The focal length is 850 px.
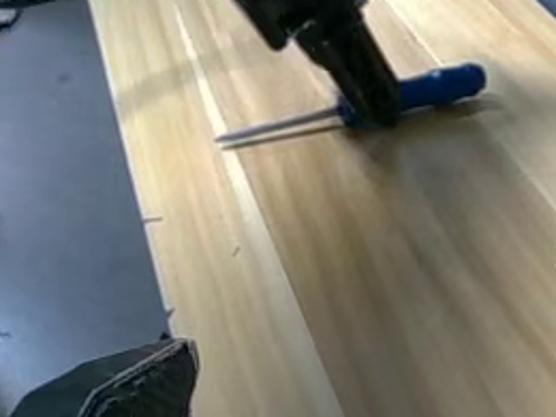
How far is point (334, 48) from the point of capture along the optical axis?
1.384ft

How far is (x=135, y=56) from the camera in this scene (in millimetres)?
520

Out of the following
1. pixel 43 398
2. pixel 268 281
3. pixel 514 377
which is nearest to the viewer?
pixel 43 398

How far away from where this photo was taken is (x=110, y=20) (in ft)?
1.826

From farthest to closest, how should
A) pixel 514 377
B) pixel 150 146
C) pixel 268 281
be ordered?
pixel 150 146 > pixel 268 281 > pixel 514 377

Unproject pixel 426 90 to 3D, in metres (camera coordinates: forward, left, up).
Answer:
(0.463, -0.082, 0.064)

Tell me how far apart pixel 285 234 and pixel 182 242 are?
0.154 ft

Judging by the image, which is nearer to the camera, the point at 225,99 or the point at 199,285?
the point at 199,285

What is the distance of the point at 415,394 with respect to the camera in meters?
0.316

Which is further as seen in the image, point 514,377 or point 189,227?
point 189,227

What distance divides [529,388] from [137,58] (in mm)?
310

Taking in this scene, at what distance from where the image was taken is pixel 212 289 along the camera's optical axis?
37.3 centimetres

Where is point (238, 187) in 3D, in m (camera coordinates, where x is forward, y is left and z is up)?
(0.428, 0.018, 0.010)

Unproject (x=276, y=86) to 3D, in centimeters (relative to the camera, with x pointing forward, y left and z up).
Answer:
(49.1, -0.1, 6.8)

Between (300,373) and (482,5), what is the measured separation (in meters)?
0.333

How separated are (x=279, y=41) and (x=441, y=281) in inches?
5.65

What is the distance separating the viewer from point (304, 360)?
336 mm

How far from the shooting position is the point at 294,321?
13.89 inches

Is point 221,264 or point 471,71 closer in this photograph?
point 221,264

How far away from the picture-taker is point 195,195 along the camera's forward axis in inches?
16.69

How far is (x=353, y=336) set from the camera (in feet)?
1.126

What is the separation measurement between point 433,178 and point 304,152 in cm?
6.8

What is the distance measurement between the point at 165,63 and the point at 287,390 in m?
0.251
